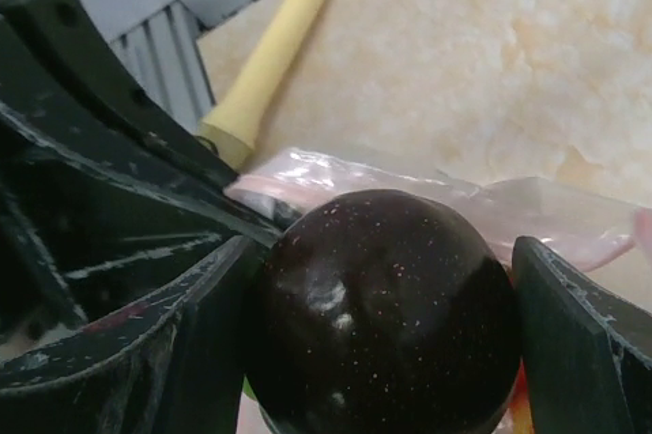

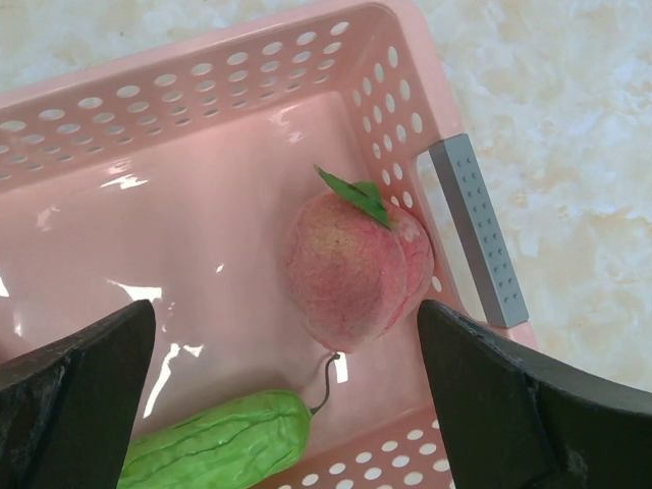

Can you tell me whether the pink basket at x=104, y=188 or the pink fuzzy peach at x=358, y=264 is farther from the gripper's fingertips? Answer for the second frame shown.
pink basket
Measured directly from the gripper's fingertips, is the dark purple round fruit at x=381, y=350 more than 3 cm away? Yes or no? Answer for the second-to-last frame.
Yes.
